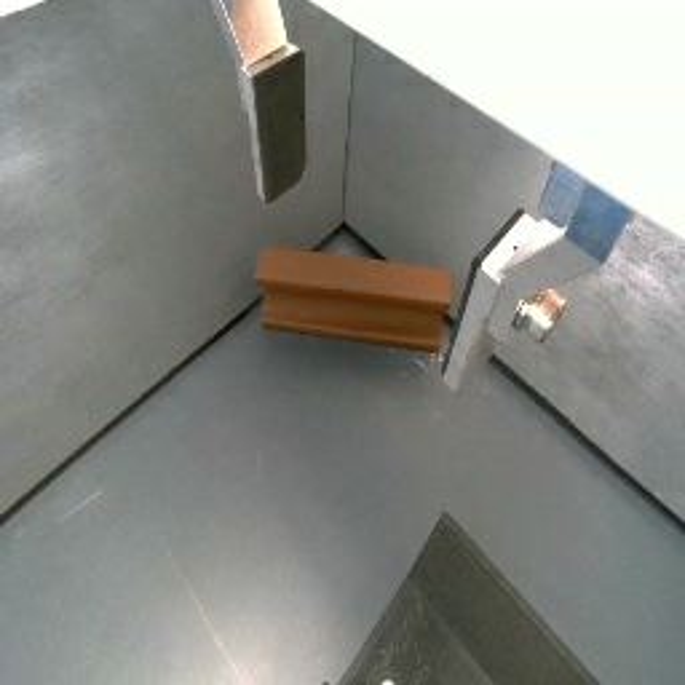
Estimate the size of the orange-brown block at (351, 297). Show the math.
Real size ~ 14.4 cm
Endpoints: (260, 284), (446, 311)
Size in the image = sqrt((446 - 260)**2 + (311 - 284)**2) = 188 px
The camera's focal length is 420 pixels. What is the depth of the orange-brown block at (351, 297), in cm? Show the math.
Distance = focal length * real size / size in the image = 420 * 14.4 / 188 = 32.2 cm
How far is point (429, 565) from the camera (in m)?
0.25
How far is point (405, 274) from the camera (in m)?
0.33
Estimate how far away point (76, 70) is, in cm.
29.0
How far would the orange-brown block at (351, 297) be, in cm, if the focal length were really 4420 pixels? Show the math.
Distance = focal length * real size / size in the image = 4420 * 14.4 / 188 = 338.6 cm
